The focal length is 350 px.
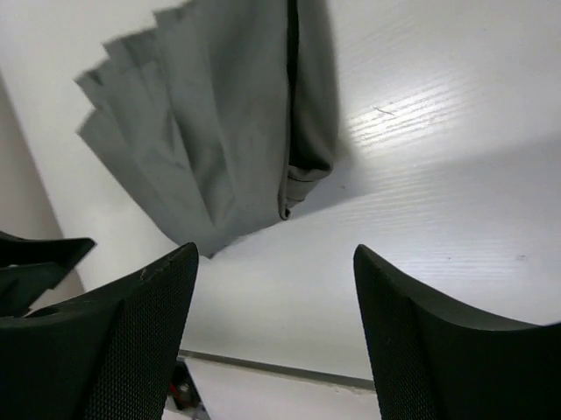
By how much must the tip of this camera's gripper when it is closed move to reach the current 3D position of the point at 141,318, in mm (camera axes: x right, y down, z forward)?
(-34, 12, -55)

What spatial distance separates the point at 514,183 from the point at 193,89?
0.255 m

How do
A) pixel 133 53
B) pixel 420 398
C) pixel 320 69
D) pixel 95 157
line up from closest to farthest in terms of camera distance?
pixel 420 398, pixel 320 69, pixel 133 53, pixel 95 157

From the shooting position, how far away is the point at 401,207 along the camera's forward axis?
270mm

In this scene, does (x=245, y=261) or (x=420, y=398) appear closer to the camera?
(x=420, y=398)

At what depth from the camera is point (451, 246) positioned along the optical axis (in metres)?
0.257

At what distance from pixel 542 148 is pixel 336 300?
21.1cm

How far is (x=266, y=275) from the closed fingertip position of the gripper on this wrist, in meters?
0.239

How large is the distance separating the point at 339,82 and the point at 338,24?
0.042 m

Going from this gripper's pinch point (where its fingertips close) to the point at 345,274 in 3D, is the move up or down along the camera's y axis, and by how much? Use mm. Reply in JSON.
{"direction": "down", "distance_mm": 43}

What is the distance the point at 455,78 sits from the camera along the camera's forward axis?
0.727ft

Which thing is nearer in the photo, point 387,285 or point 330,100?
point 387,285

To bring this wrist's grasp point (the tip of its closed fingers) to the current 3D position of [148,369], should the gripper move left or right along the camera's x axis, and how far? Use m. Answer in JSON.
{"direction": "left", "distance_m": 0.034}

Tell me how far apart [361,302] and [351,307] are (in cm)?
20.7

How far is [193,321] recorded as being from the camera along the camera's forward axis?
0.498 meters

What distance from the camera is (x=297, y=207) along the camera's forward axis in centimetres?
32.8

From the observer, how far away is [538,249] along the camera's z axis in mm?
225

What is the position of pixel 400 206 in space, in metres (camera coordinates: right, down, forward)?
(0.089, -0.001, 0.270)

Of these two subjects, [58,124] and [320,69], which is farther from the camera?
[58,124]

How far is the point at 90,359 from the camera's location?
0.070m

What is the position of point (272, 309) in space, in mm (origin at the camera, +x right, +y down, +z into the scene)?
(-18, 116, 392)

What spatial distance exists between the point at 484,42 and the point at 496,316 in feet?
0.646

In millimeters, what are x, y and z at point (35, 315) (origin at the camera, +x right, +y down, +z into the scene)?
(-56, 24, 76)

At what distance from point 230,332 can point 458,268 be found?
30.6 centimetres

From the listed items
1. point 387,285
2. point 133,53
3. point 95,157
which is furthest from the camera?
point 95,157

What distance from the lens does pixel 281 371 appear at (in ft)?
1.362

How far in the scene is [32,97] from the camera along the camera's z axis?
0.582 meters
